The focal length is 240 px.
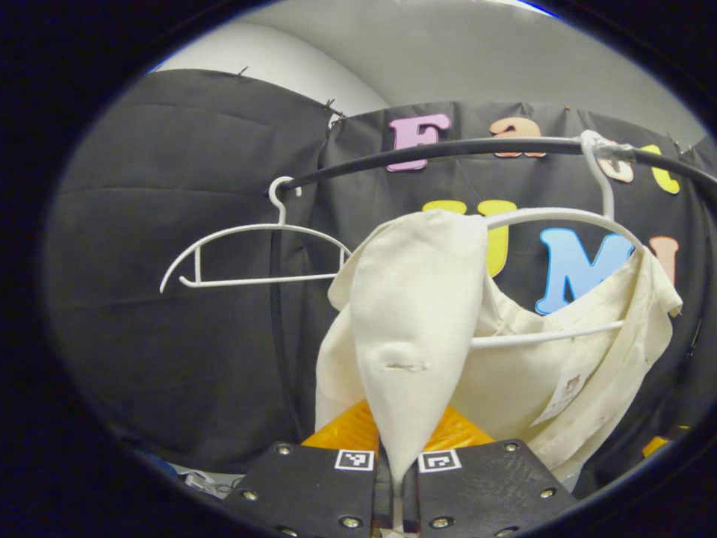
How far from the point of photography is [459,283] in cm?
9.9

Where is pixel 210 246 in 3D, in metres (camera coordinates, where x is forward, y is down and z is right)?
(0.730, -0.093, -0.534)

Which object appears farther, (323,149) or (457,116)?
(323,149)

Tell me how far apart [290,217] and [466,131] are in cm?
82.5

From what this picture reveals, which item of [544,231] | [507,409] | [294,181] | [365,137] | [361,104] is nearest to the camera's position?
[507,409]

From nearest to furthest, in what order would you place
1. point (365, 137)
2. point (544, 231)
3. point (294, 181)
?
point (294, 181), point (544, 231), point (365, 137)

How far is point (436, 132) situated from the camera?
806 mm

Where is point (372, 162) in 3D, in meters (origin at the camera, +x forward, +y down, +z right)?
(0.256, -0.143, 0.012)

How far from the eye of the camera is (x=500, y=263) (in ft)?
2.083

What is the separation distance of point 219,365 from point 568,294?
119.3 centimetres

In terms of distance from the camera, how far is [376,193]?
91.1 centimetres

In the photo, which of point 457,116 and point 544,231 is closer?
point 544,231

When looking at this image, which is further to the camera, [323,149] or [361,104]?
[361,104]

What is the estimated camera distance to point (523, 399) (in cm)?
14.0

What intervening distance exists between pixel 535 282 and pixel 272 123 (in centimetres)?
130.6

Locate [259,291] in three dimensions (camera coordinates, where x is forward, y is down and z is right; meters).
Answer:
(0.861, 0.092, -0.384)

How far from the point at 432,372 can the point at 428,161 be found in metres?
0.934

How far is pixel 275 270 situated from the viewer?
1.491ft

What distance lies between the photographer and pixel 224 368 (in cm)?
70.8

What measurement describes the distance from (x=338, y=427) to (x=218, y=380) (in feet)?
2.836

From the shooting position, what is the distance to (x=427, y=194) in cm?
80.0

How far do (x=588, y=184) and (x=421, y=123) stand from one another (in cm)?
74.4

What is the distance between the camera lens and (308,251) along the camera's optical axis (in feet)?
3.255
